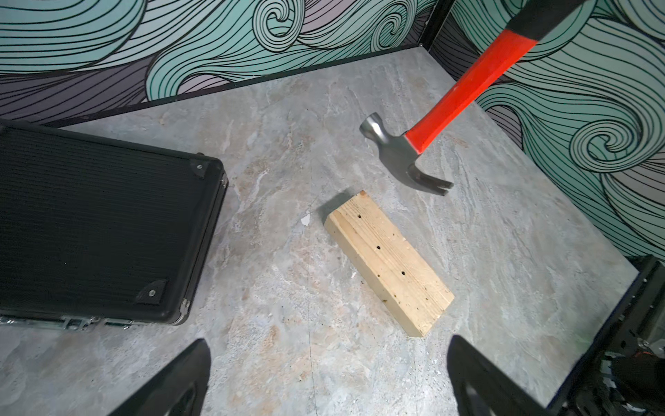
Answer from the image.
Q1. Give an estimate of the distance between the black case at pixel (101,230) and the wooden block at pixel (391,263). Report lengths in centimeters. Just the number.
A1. 36.9

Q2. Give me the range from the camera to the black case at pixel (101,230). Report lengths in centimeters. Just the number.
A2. 27.6

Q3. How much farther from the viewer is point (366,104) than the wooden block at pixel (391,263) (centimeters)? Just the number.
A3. 18.9

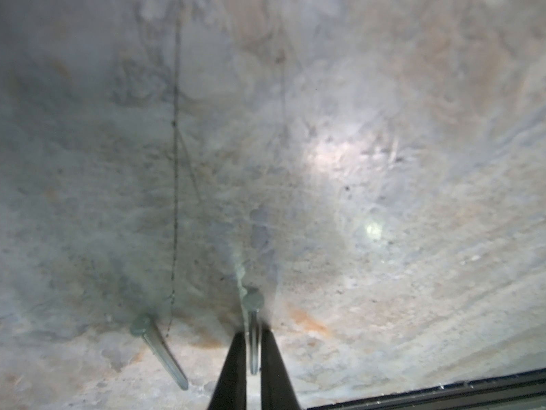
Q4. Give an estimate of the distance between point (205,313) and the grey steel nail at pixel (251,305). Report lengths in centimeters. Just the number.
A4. 1.7

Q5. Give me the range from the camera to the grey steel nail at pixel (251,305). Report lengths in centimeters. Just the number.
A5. 7.9

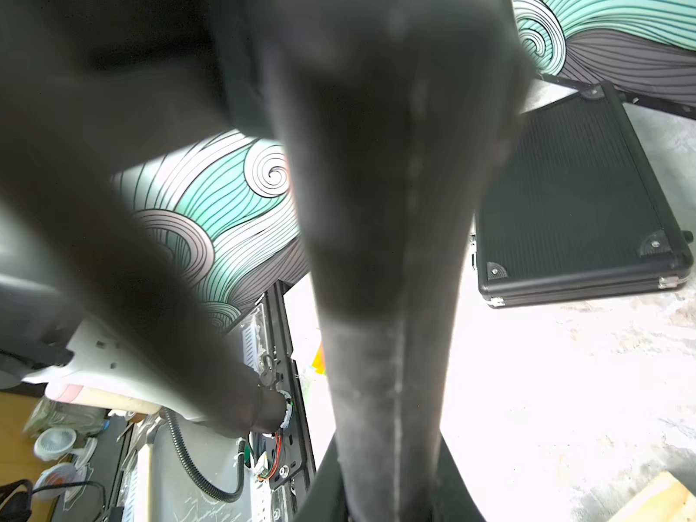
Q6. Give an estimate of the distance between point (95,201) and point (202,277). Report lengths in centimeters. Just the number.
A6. 65.6

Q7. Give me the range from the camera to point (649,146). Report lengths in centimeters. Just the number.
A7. 36.9

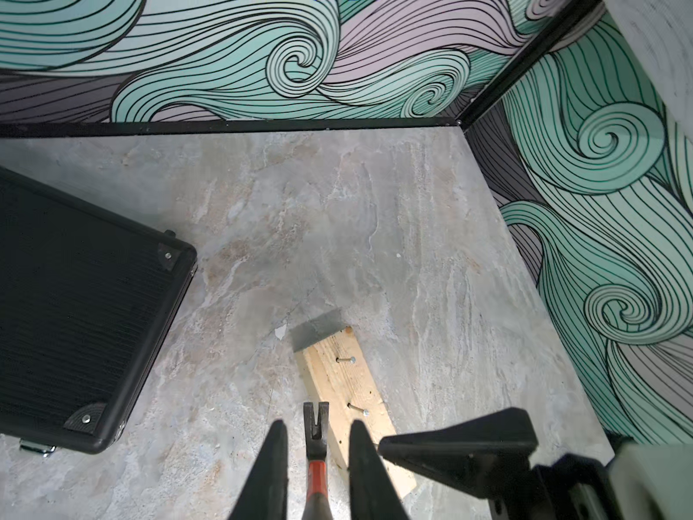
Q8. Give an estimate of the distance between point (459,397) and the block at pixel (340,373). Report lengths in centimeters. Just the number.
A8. 23.5

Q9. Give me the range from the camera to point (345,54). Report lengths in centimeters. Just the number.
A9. 48.4

